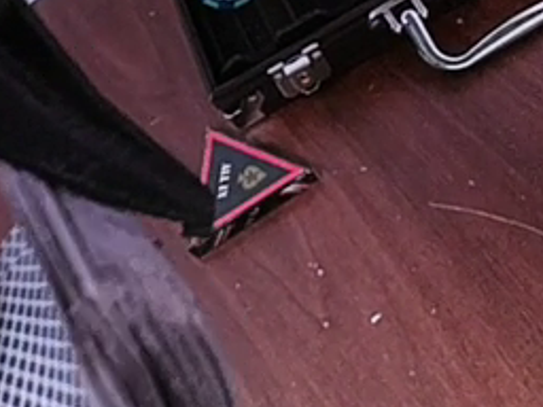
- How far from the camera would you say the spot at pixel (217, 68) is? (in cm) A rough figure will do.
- Approximately 36 cm.
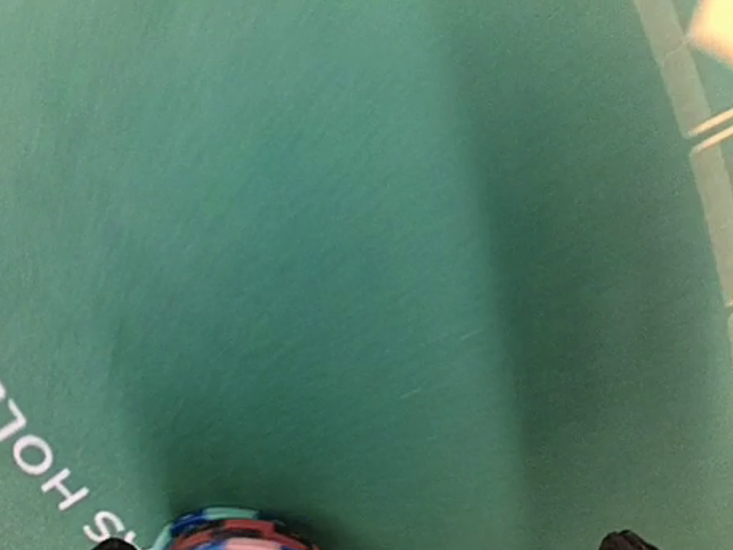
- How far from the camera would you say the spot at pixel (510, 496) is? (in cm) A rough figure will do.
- Approximately 12 cm.
